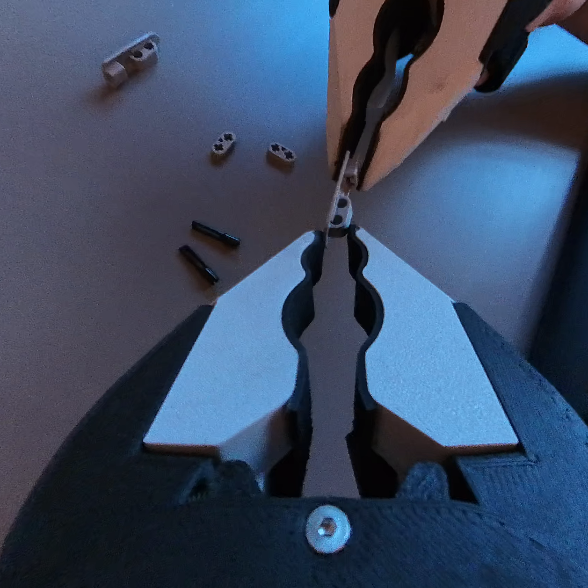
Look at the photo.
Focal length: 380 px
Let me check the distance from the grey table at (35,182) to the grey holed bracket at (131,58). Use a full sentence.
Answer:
Going straight from the grey table at (35,182) to the grey holed bracket at (131,58) covers 7.8 cm.
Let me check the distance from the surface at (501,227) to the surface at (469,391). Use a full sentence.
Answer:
Going straight from the surface at (501,227) to the surface at (469,391) covers 18.4 cm.
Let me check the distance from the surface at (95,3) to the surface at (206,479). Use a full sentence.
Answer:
Going straight from the surface at (95,3) to the surface at (206,479) covers 24.9 cm.
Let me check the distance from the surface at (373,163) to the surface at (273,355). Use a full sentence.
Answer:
Going straight from the surface at (373,163) to the surface at (273,355) covers 9.7 cm.
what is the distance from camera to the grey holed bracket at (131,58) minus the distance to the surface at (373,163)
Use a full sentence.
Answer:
The depth gap between the surface at (373,163) and the farther grey holed bracket at (131,58) is 5.0 cm.
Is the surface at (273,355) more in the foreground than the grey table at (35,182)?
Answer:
yes
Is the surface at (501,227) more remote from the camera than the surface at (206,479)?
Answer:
yes
